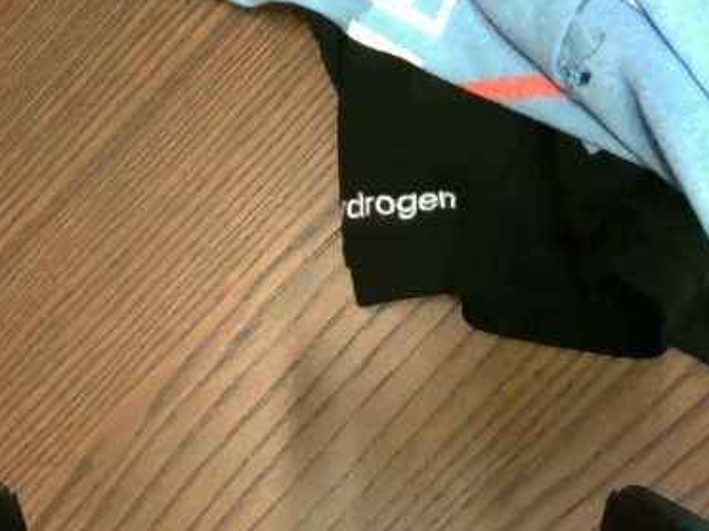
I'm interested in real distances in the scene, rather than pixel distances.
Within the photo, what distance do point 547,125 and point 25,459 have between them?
0.240 metres

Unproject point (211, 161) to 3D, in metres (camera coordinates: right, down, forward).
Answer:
(-0.057, -0.041, 0.246)

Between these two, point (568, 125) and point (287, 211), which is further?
point (287, 211)

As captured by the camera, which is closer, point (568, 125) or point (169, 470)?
point (568, 125)

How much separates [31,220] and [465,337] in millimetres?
183

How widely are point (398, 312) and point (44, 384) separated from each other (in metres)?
0.148

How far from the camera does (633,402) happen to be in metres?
0.221

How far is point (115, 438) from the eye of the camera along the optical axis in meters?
0.240

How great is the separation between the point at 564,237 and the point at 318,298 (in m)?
0.090

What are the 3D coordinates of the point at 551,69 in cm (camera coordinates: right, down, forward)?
(6.4, -6.4, 21.1)

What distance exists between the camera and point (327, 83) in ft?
0.801

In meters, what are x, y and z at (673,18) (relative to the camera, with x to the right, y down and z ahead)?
(0.098, -0.076, 0.201)

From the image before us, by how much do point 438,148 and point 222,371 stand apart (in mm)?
117

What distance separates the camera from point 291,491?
0.757 ft

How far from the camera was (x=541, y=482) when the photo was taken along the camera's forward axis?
222 millimetres

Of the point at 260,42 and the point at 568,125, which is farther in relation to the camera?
the point at 260,42

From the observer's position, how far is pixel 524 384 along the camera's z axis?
0.225 metres

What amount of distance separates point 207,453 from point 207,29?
17.0 cm

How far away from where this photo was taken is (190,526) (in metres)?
0.234

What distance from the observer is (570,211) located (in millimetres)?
212

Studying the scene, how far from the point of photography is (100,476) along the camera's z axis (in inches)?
9.42
